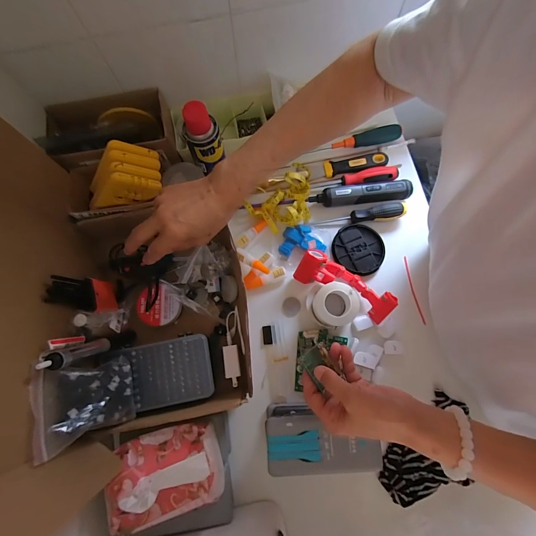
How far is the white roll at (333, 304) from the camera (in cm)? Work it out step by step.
Opposite edges: (311, 304), (360, 304)
Physical size ≈ 7.7 cm
Apparent size = 360 - 311 = 49 px
Focal length ≈ 300 px
Distance from the camera = focal length * physical size / apparent size = 300 * 7.7 / 49 = 47.1 cm
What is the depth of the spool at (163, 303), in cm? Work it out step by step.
Opposite edges: (135, 305), (182, 305)
Physical size ≈ 7.5 cm
Apparent size = 182 - 135 = 47 px
Distance from the camera = focal length * physical size / apparent size = 300 * 7.5 / 47 = 47.9 cm
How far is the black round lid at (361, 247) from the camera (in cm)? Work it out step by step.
Opposite edges: (331, 250), (385, 250)
Physical size ≈ 9.4 cm
Apparent size = 385 - 331 = 54 px
Distance from the camera = focal length * physical size / apparent size = 300 * 9.4 / 54 = 52.2 cm
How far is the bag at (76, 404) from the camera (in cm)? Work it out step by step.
Opposite edges: (41, 370), (41, 464)
Physical size ≈ 11.4 cm
Apparent size = 464 - 370 = 94 px
Distance from the camera = focal length * physical size / apparent size = 300 * 11.4 / 94 = 36.4 cm
